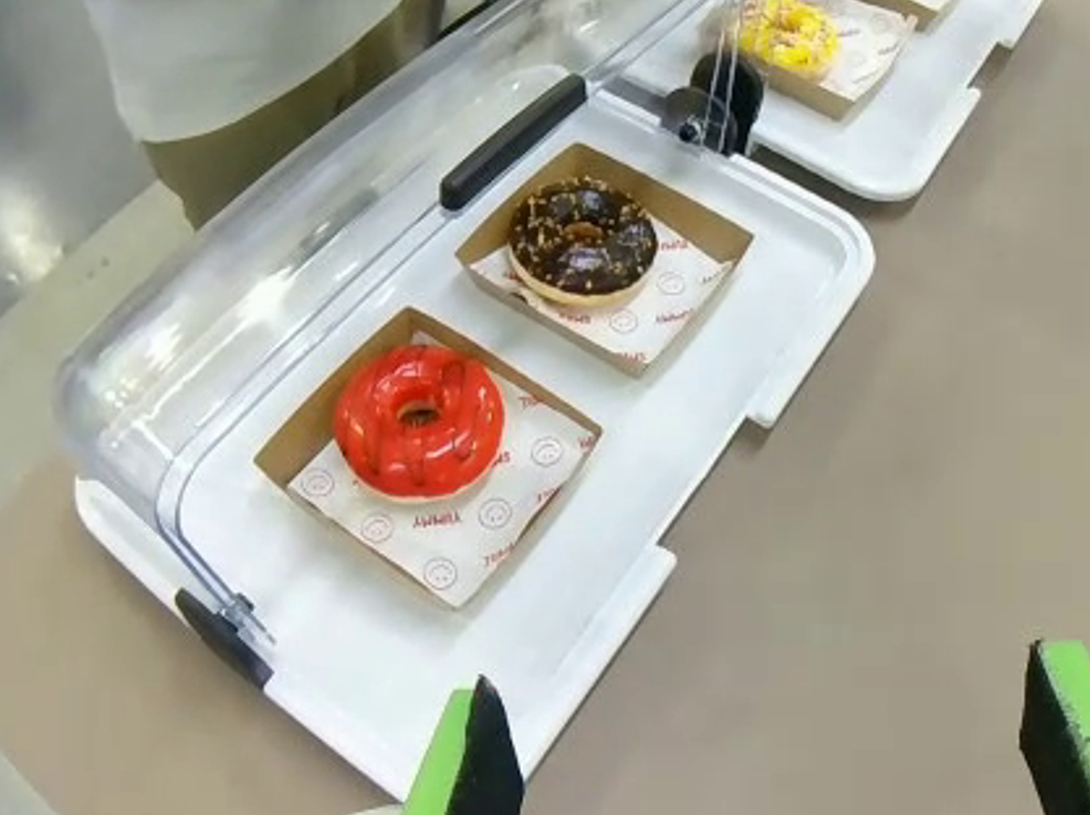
If the photo were read like a map with north at the top, which of the red-glazed donut @ (419,414) or the chocolate donut @ (584,244) would be further south? Answer in JSON.
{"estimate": "the red-glazed donut"}
In the picture, is moving to the cardboard tray @ (717,236) from the centre a move towards or away from the right edge? Answer in JSON.
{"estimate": "towards"}
Which side should I shove the white tray @ (367,654) from, left or right, so it slides out of the frame across the more distant side edge? Answer in JSON.
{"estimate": "left"}
